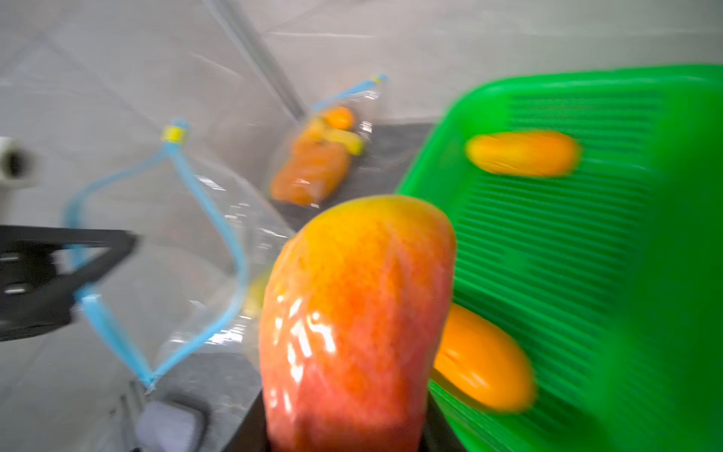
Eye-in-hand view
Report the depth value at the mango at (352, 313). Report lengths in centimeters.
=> 5.7 cm.
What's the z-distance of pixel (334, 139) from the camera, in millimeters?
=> 539 mm.
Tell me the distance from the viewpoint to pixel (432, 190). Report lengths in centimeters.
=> 33.5 cm.
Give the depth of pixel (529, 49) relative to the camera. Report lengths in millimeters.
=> 346 mm.
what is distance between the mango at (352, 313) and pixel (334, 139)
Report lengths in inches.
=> 20.4 in.
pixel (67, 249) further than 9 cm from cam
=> Yes.
